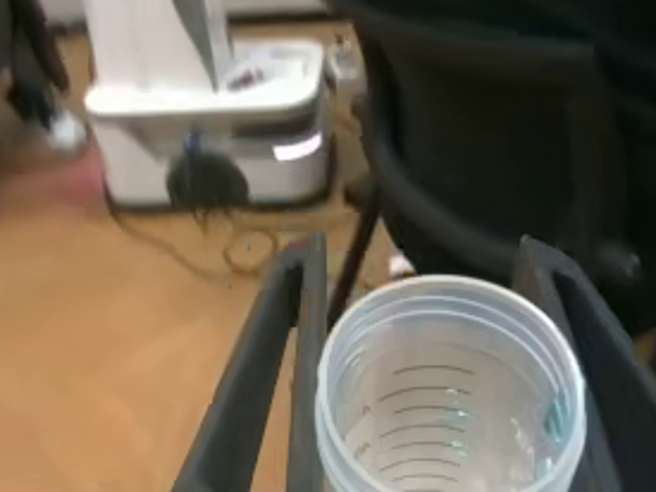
which of the spot at (285,32) and the spot at (163,168) does the camera see from farther away
A. the spot at (163,168)
B. the spot at (285,32)
B.
Which object has the greater depth, the spot at (394,161) or the spot at (132,182)?
A. the spot at (394,161)
B. the spot at (132,182)
B.
Camera-to-spot at (13,58) range?
A. 440 centimetres
B. 208 centimetres
B.
What is the direct line distance between the spot at (285,32) and the spot at (13,58)?
A. 211 centimetres
B. 126 centimetres
B.
Is the separation between the spot at (237,101) and the camera under 100 centimetres?
A. No
B. Yes
A.
